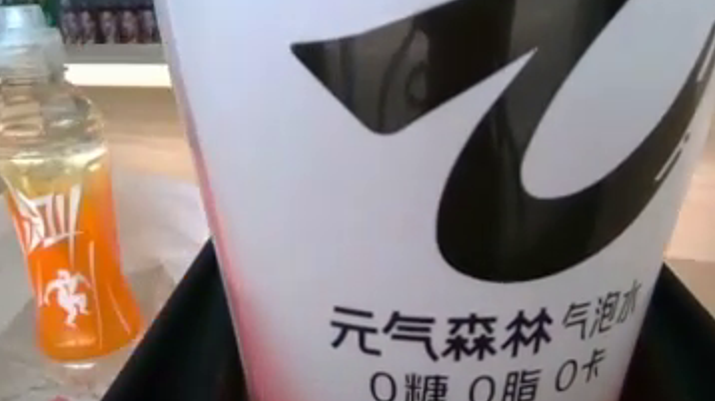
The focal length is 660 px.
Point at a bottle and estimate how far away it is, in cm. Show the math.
Position in the image: (44, 130)
Opposite edges: (11, 6), (101, 353)
Apparent size = √((101 − 11)² + (353 − 6)²) = 358 px
Real size ≈ 21.8 cm
Depth = focal length × real size / apparent size = 660 × 21.8 / 358 = 40.2 cm
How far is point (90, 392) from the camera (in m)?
0.430
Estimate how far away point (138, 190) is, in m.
0.492
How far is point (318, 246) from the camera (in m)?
0.065
